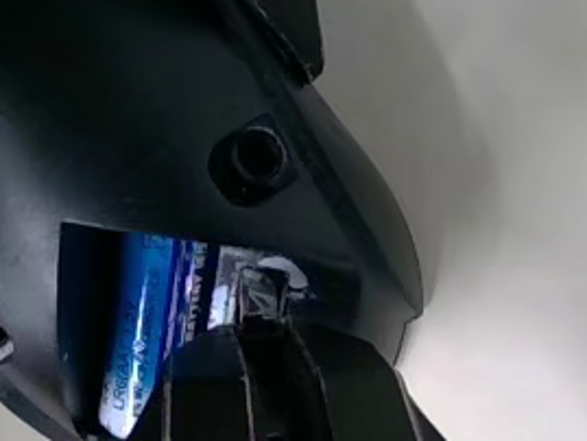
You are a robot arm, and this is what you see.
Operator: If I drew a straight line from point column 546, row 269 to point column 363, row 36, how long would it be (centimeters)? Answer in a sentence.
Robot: A string stretched from point column 546, row 269 to point column 363, row 36 would measure 4.1 cm.
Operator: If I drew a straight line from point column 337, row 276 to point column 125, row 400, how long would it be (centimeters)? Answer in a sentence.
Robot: A string stretched from point column 337, row 276 to point column 125, row 400 would measure 3.4 cm.
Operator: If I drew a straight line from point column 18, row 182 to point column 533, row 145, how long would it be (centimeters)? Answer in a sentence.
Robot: A string stretched from point column 18, row 182 to point column 533, row 145 would measure 6.9 cm.
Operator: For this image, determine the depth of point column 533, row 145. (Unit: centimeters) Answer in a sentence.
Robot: The range from the camera to point column 533, row 145 is 12.2 cm.
